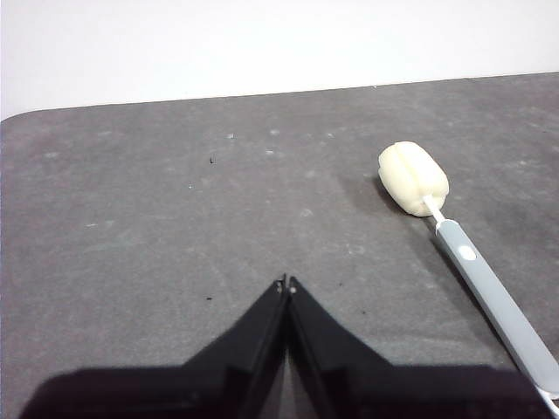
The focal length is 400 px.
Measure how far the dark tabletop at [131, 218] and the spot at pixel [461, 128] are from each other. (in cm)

46.2 cm

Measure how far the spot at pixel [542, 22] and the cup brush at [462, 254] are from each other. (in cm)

67.0 cm

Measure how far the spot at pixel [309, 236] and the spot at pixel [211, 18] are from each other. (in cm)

46.1 cm

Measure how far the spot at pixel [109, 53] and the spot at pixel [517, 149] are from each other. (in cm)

62.6 cm

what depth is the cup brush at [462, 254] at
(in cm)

30.7 cm

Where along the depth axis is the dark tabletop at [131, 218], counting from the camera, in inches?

15.4 in

